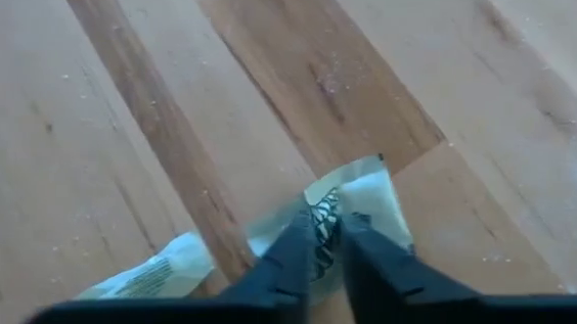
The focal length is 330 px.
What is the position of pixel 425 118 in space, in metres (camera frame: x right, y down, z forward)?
(0.039, -0.013, 0.095)

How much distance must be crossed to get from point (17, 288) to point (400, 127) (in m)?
0.12

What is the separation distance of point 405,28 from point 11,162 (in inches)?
5.06

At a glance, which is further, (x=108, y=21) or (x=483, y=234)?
(x=108, y=21)

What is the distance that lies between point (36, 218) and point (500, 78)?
144 mm

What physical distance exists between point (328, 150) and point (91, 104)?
7.6 cm

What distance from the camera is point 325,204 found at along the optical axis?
94 millimetres

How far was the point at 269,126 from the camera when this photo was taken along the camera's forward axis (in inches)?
3.89

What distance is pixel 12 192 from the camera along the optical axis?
0.10 m

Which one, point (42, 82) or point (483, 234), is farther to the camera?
point (42, 82)

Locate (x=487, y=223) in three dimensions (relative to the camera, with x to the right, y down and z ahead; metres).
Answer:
(0.055, 0.017, 0.089)

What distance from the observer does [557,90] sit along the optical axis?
92 mm

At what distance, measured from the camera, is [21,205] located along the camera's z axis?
0.10 m

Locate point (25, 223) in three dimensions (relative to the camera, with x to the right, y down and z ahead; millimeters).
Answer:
(-80, 19, 102)

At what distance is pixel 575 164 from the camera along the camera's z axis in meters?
0.09

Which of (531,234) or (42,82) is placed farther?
(42,82)

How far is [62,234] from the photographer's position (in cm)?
10.0

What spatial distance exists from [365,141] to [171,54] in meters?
0.07

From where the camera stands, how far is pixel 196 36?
105 mm

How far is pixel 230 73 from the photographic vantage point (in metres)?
0.10

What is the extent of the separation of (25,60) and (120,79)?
3.4cm
